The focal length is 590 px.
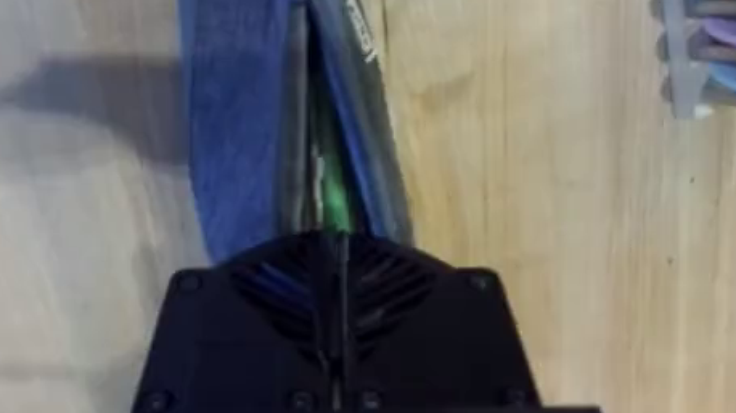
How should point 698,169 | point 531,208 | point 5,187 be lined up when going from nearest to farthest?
point 5,187 < point 531,208 < point 698,169

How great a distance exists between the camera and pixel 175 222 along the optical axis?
27.9cm

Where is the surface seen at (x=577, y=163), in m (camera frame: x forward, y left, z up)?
(0.350, -0.121, 0.025)

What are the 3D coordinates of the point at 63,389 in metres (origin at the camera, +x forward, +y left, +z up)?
(0.281, 0.149, -0.090)

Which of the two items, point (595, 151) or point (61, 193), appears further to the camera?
point (595, 151)

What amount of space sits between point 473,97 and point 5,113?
0.735ft

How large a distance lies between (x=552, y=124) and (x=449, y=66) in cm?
7.3

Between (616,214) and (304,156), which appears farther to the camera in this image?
(616,214)

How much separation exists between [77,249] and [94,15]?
10.6 centimetres

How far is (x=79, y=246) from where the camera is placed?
0.266 m

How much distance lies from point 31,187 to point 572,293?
0.309 meters

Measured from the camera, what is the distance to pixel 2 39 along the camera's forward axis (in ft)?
0.767

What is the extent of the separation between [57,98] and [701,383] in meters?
0.454

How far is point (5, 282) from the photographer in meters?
0.259

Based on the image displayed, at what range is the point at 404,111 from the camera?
0.304 metres

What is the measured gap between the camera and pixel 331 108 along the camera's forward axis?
0.201m

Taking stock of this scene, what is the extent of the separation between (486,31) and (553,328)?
0.621 ft

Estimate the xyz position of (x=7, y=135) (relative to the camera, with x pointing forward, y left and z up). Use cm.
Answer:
(24.4, 15.6, 3.1)

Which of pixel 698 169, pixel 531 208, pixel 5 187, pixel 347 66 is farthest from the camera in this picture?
pixel 698 169

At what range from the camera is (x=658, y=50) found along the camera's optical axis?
34.9 cm

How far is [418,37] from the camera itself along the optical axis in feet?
0.972

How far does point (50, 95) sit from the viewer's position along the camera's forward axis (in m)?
0.245
